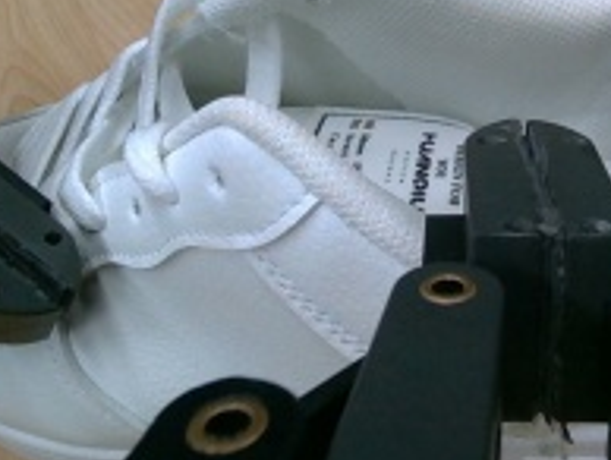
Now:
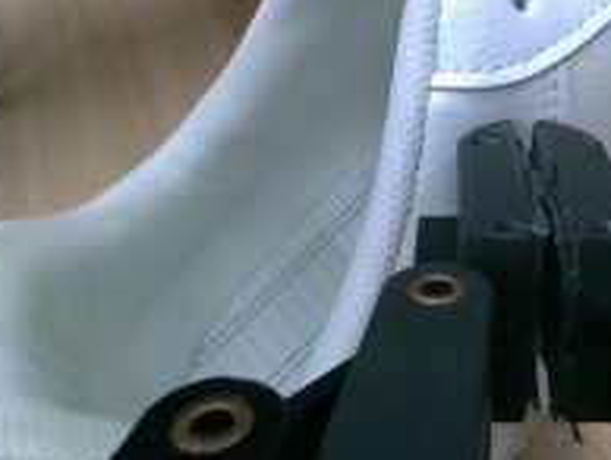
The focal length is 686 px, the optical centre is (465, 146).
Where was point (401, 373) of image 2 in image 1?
on the gripper
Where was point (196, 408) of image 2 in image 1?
on the gripper
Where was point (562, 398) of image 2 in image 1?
on the gripper
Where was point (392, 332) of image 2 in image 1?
on the gripper
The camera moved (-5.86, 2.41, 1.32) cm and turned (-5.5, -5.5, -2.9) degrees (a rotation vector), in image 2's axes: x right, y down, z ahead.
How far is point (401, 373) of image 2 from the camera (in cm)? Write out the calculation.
Same point in image 1: it moves with the camera, so can't triangulate
Depth by eye: about 5.9 cm
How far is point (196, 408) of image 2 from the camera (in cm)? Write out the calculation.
Same point in image 1: it moves with the camera, so can't triangulate
Depth by eye: about 5.8 cm
